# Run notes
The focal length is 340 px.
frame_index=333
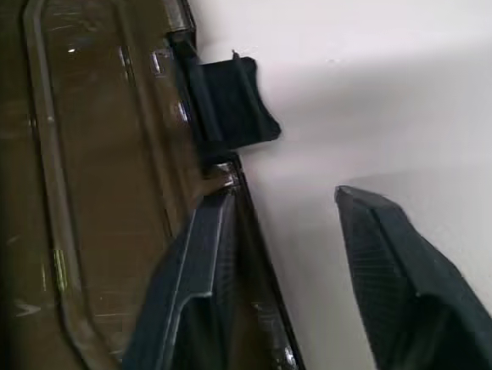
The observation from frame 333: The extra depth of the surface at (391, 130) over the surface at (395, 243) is 0.051 m.
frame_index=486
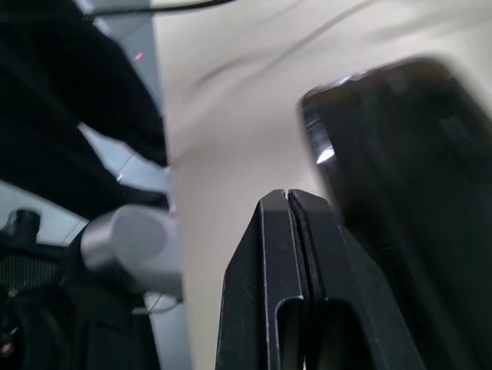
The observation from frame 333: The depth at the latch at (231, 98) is 0.113 m.
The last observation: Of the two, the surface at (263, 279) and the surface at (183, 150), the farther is the surface at (183, 150).
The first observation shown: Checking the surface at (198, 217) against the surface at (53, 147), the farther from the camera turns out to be the surface at (53, 147).
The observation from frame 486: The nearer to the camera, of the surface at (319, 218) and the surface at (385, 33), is the surface at (319, 218).
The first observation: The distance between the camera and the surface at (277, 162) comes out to 0.110 m.
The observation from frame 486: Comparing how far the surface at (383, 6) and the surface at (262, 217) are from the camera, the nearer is the surface at (262, 217).
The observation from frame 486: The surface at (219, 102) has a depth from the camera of 0.226 m.
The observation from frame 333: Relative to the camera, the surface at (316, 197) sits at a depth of 0.107 m.
